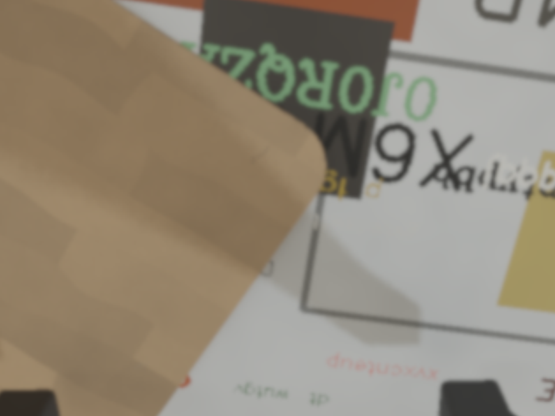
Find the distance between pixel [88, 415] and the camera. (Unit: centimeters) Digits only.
12.4
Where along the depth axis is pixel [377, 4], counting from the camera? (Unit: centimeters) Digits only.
9.7
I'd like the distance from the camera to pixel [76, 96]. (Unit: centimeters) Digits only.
10.2
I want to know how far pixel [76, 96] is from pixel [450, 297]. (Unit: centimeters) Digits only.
7.0
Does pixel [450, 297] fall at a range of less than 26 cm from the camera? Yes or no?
yes
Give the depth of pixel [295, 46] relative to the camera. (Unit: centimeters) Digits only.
9.9
